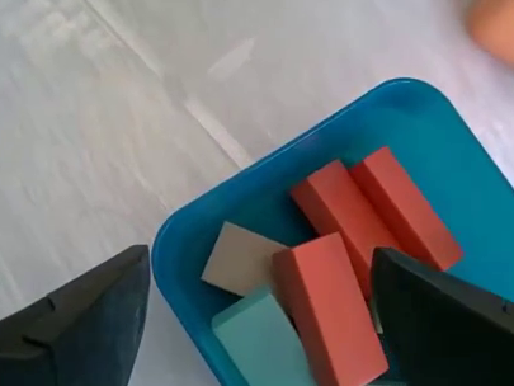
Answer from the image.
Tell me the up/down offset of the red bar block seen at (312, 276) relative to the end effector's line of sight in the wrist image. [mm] 32 mm down.
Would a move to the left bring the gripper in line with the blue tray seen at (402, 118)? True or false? False.
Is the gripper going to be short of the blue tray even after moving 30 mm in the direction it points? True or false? True.
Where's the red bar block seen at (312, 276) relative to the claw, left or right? Right.
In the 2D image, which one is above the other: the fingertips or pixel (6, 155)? Pixel (6, 155).
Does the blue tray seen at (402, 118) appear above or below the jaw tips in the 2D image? Above.
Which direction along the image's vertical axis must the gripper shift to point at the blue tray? Up.
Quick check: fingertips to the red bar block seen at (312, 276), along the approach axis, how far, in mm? 47 mm.
